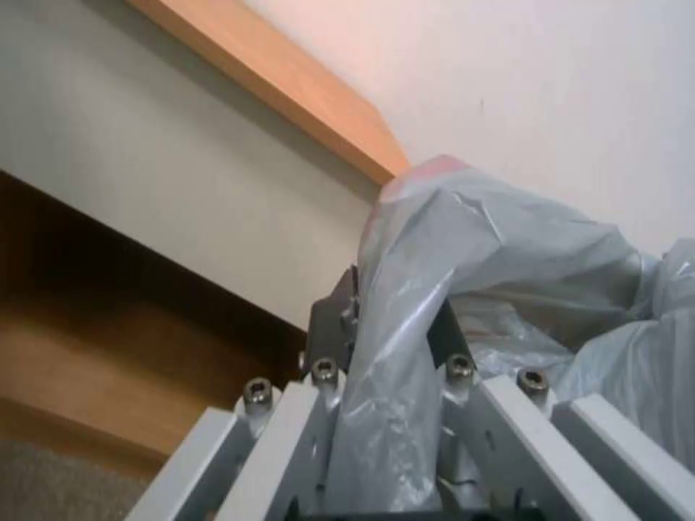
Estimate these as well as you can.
(1) Point (141, 347) is how far from the camera (centimeters)?
Solution: 51.8
(2) Say the depth of point (450, 61). I need it in centimeters.
Solution: 61.0
(3) distance from camera to point (347, 442) (centimeters)?
Solution: 9.1
(4) Point (187, 325) vs point (487, 468), which is nearer the lens?
Solution: point (487, 468)
(5) i need the depth for point (625, 477)
I need it in centimeters.
Solution: 7.1
